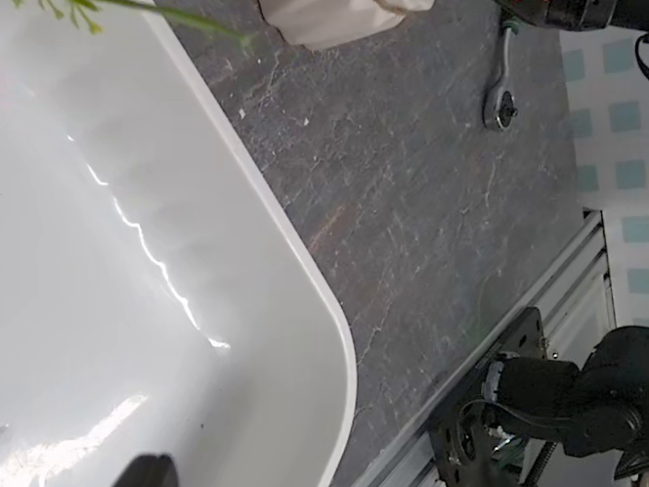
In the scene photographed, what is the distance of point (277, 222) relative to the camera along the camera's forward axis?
0.28 meters

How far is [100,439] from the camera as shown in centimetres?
27.8

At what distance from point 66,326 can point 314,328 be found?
0.11 m

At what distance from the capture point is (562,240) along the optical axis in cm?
70.5

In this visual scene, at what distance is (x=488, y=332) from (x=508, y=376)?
0.192 ft

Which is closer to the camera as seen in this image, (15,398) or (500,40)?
(15,398)

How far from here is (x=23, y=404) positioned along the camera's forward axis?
9.97 inches

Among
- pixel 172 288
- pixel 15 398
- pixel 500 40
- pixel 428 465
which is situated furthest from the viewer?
pixel 500 40

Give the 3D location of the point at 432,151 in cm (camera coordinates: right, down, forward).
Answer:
(7.9, -6.4, 52.0)

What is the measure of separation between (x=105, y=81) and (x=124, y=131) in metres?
0.02

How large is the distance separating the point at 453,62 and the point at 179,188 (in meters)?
0.33

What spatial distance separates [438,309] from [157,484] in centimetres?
44.1

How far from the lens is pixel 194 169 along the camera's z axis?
0.919 ft

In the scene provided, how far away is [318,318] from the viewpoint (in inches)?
12.15

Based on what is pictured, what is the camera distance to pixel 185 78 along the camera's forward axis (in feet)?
0.83

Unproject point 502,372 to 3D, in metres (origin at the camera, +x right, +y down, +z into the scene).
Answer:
(0.137, 0.096, 0.526)

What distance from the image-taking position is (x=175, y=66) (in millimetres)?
252

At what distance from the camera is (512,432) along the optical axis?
0.51 meters

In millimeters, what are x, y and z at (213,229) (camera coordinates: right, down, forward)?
(-52, -6, 298)

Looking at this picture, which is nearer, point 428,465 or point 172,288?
point 172,288

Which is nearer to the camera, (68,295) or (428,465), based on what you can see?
(68,295)

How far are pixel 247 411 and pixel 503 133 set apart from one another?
0.38 meters

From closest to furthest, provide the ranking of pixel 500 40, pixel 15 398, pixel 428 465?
pixel 15 398 → pixel 428 465 → pixel 500 40
